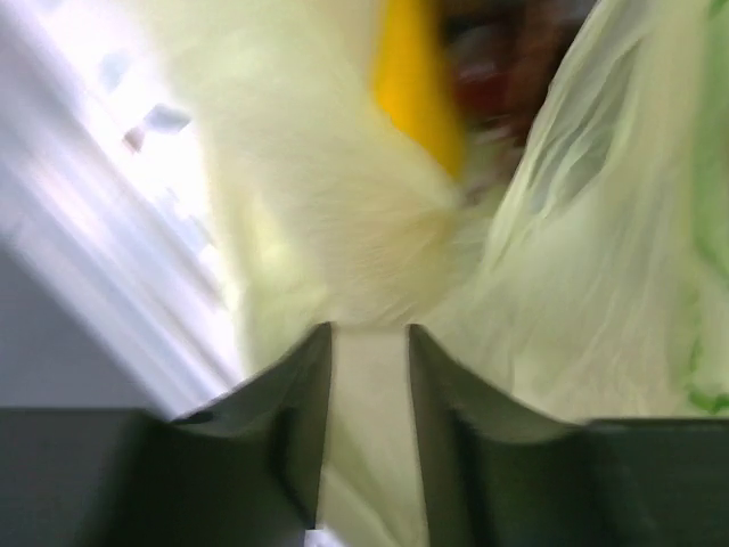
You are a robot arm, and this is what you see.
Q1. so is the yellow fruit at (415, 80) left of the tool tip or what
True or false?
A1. False

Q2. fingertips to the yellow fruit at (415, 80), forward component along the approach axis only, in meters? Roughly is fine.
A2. 0.07 m along the approach axis.

